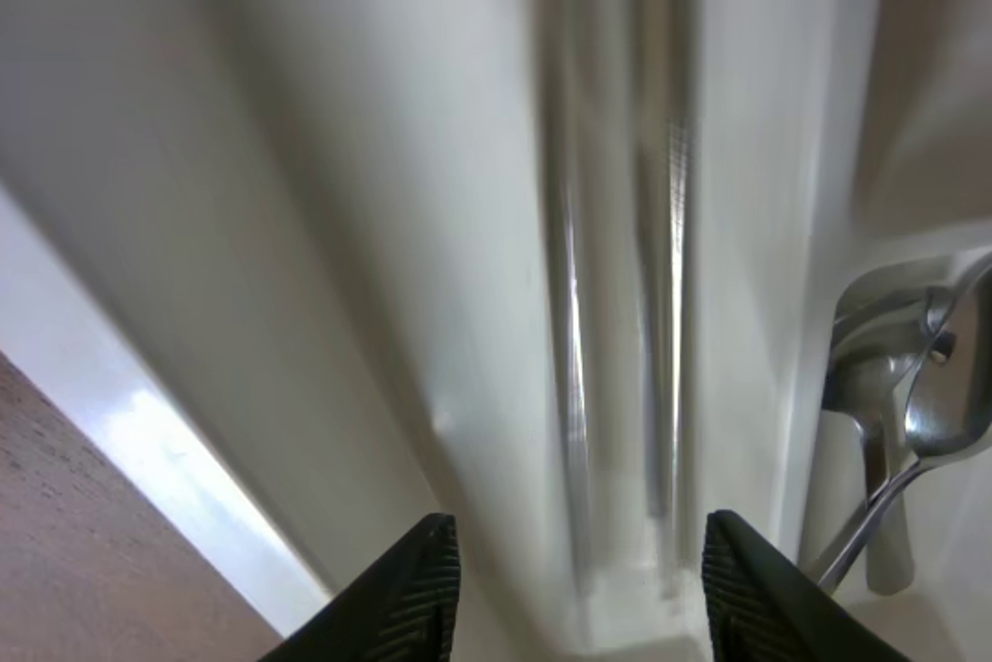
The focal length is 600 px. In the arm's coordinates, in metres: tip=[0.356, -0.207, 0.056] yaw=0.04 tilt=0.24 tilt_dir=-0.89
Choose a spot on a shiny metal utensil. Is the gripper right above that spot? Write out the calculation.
Shiny metal utensil: at (974, 388)
Spot straight below the gripper: (546, 315)
Error right in the picture: about 0.121 m
Error up in the picture: about -0.031 m
Picture right, in the arm's axes = (cos(yaw), sin(yaw)) = (cos(0.04), sin(0.04)) = (0.999, 0.040)
Picture up, in the arm's axes = (-sin(yaw), cos(yaw)) = (-0.040, 0.999)
Move = error right * picture right + error up * picture up = 0.121 * (0.999, 0.040) + (-0.031) * (-0.040, 0.999) = (0.122, -0.026) m
Goal = tip + move = (0.356, -0.207) + (0.122, -0.026) = (0.478, -0.233) m
Length of the move = sqrt(0.122^2 + (-0.026)^2) = 0.125 m
Lined up (within 0.02 m)? 0.125 >= 0.02, so no
